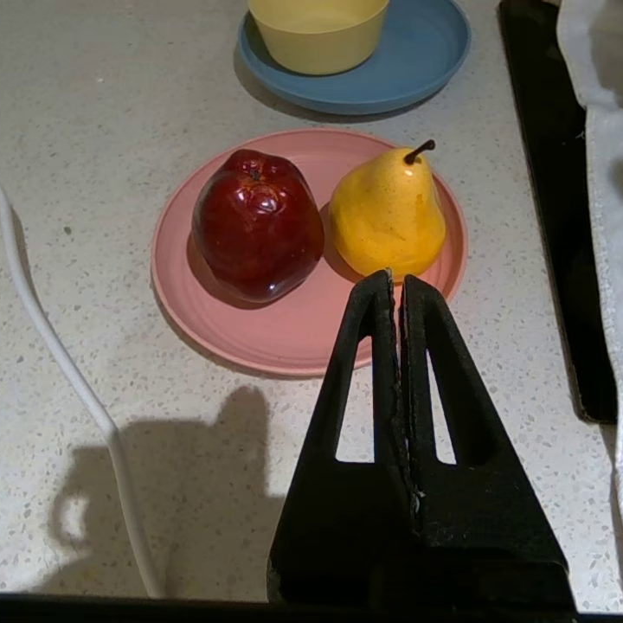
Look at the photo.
[request] gripper aperture needed for the apple located at x=258, y=234?
[reply] Around 7.0 cm
[request] Along the viewing direction, how far away is the apple located at x=258, y=234?
[reply] Around 30.4 cm
